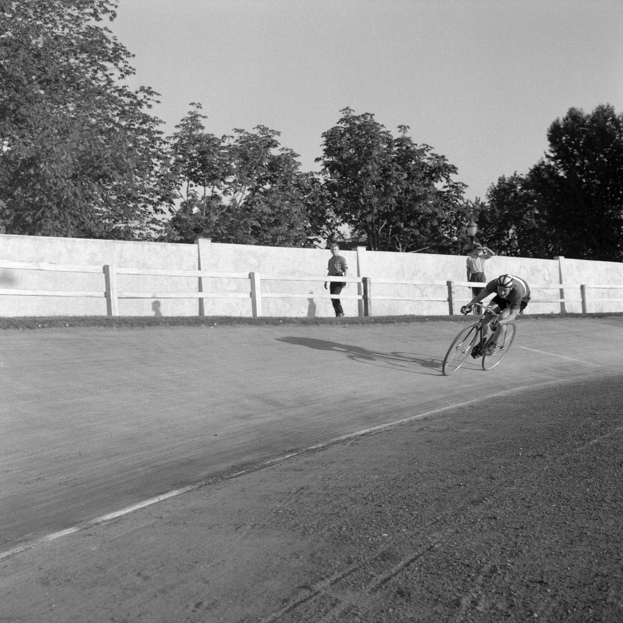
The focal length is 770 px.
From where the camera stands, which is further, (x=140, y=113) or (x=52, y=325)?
(x=140, y=113)

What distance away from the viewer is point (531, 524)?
4.43m

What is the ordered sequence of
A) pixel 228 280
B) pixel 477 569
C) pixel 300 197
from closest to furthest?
pixel 477 569
pixel 228 280
pixel 300 197

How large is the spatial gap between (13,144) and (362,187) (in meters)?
20.5

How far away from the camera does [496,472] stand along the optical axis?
574 cm

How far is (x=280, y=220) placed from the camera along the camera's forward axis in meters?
31.7

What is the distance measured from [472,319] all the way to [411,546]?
18.1 meters

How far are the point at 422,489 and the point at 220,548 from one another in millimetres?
1721

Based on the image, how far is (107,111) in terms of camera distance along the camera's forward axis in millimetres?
26609

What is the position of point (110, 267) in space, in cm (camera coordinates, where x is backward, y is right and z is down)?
(-1543, -404, -89)

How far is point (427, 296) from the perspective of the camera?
1033 inches

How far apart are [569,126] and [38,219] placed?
42.4 metres

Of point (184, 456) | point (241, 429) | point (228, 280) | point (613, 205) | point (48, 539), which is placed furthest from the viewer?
point (613, 205)

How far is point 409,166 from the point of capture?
4025 centimetres

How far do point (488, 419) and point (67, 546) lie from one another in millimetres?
5204

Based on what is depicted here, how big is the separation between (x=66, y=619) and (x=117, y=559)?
0.73 m

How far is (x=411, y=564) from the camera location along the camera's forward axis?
12.5 ft

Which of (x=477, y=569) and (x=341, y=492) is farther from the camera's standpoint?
(x=341, y=492)

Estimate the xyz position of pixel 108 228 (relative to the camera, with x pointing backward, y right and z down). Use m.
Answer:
(-25.02, -6.60, -2.72)

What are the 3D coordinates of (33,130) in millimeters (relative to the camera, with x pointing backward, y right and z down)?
(-22062, -7989, -5204)

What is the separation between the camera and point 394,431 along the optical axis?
7.86m

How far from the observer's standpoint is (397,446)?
23.0ft

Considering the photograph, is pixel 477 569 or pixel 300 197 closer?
pixel 477 569
